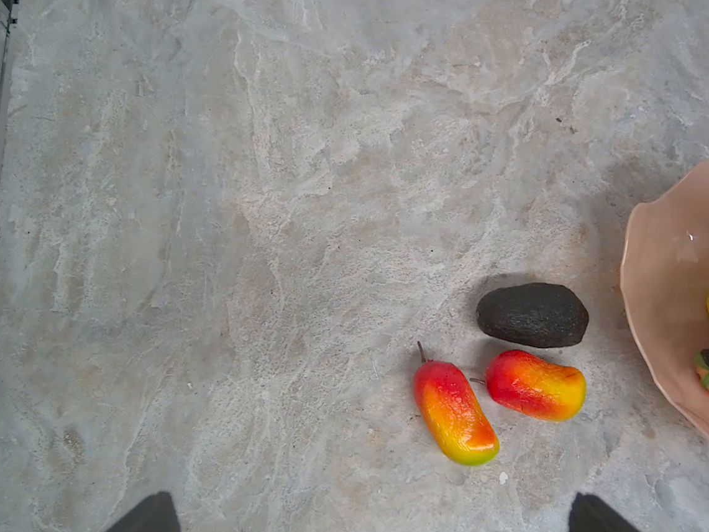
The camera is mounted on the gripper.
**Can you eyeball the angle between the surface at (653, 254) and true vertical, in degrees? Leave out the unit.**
56

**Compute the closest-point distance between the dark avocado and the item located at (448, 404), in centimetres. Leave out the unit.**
4.5

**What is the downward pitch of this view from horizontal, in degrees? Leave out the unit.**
70

